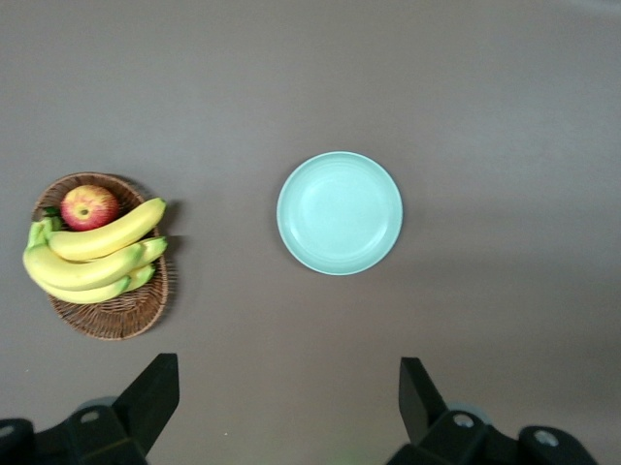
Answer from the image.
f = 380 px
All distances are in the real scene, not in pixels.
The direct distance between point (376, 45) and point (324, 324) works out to four hundred sixty-six millimetres.
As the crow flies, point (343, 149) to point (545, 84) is three hundred thirty-eight millimetres.
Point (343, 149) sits six hundred twelve millimetres from the camera.
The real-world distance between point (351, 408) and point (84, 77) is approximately seven hundred eighteen millimetres.
